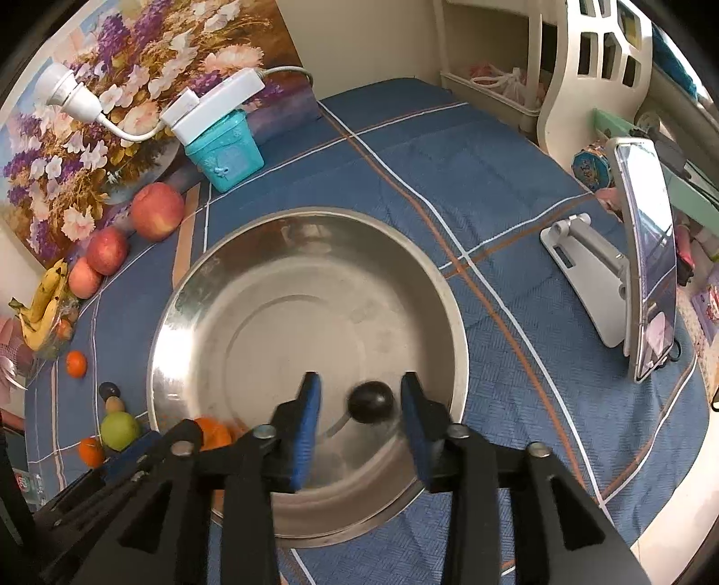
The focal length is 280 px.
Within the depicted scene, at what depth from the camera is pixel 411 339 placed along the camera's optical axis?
169 mm

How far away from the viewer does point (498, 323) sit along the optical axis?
165 mm

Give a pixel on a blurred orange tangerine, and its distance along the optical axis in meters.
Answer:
[216,434], 0.147 meters

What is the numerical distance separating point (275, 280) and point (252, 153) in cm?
18.5

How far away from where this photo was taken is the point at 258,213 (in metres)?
0.245

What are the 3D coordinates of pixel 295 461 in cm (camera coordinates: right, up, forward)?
(-1.8, -4.4, 7.0)

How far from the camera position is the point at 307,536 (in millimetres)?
107

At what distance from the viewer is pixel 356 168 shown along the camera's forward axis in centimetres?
25.3

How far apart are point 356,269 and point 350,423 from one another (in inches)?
4.16

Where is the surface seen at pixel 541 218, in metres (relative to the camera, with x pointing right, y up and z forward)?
(0.156, 0.077, 0.188)

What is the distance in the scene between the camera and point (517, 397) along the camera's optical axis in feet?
0.469

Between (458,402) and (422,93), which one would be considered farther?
(422,93)

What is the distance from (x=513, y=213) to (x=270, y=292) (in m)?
0.211

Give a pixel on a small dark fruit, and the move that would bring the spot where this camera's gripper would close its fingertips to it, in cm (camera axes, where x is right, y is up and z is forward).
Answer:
(371, 402), offset (0.6, -1.2, 1.0)

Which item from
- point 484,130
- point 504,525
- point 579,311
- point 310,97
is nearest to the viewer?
point 504,525

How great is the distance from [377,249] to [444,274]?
5.0 centimetres

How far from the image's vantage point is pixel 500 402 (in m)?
0.145

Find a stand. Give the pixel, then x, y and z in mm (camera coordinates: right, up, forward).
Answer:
(592, 283), at (181, 20, 155)

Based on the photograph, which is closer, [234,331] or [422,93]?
[234,331]

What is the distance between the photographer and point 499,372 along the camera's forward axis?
152 millimetres

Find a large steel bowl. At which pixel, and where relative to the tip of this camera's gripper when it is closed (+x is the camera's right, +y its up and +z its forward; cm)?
[252, 279], offset (-8.9, 6.1, 8.7)
